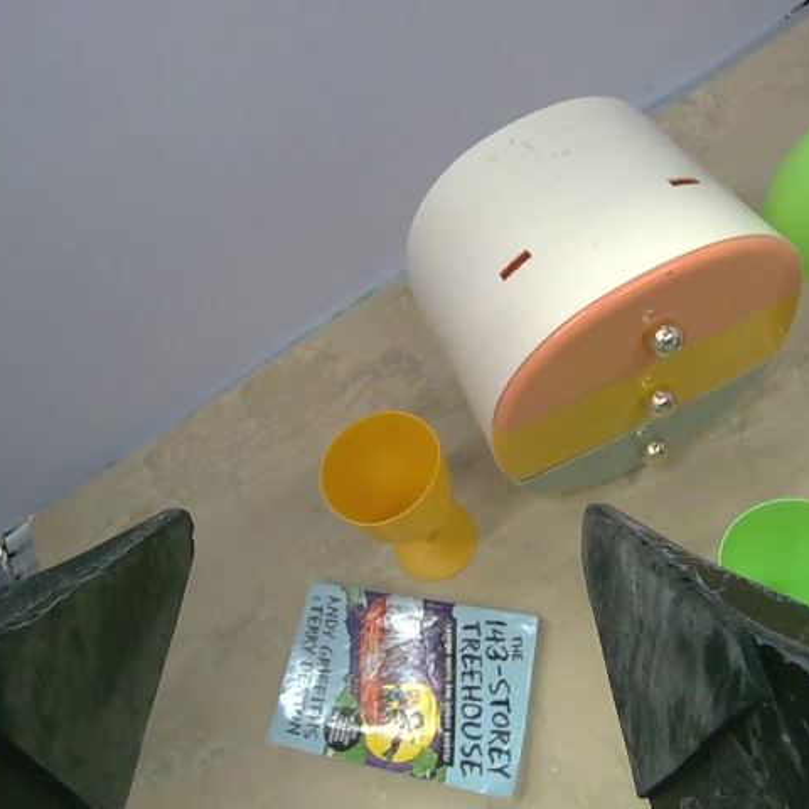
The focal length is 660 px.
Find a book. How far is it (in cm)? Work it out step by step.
Position in the image: (403, 683)
Endpoints: (286, 668), (527, 708)
Apparent size = √((527 − 286)² + (708 − 668)²) = 244 px
Real size ≈ 19.8 cm
Distance from the camera = focal length × real size ÷ apparent size = 660 × 19.8 ÷ 244 = 53.6 cm
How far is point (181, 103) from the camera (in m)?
0.511
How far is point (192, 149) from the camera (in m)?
0.540
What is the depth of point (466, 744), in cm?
47.9
